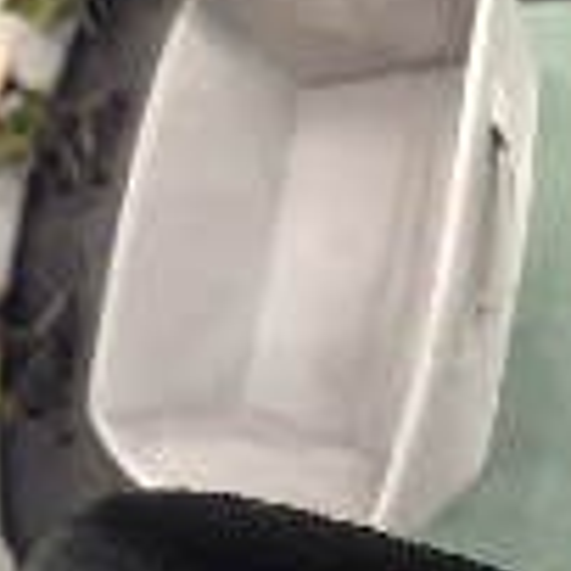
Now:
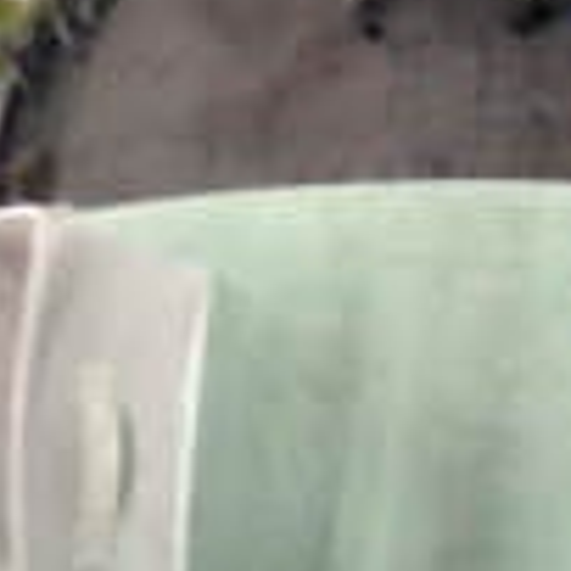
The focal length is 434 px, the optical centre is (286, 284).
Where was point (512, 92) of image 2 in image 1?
out of view
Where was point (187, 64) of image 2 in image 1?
hidden
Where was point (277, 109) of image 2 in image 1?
hidden
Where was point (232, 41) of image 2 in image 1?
out of view
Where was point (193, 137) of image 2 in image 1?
hidden
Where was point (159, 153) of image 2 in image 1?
hidden
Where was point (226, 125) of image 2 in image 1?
hidden
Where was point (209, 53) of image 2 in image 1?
out of view
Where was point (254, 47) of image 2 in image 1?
out of view
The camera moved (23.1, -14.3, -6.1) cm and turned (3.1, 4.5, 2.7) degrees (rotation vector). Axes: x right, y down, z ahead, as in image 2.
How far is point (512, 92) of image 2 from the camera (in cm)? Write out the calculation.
In image 1: out of view, so can't triangulate
Estimated depth ≈ 100.0 cm
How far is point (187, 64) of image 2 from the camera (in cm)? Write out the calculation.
In image 1: hidden, so can't triangulate
Estimated depth ≈ 171.0 cm
